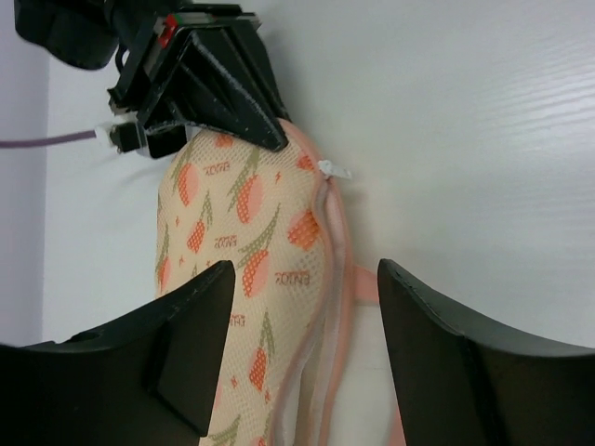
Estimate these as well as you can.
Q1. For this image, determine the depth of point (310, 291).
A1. 18.8 cm

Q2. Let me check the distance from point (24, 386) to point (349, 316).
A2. 18.2 cm

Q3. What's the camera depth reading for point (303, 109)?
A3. 26.0 cm

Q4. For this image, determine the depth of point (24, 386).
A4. 4.5 cm

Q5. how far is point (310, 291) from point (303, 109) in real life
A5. 13.7 cm

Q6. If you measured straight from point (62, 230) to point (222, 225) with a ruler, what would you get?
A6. 42.2 cm

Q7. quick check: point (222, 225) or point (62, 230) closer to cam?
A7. point (222, 225)

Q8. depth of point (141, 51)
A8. 21.9 cm

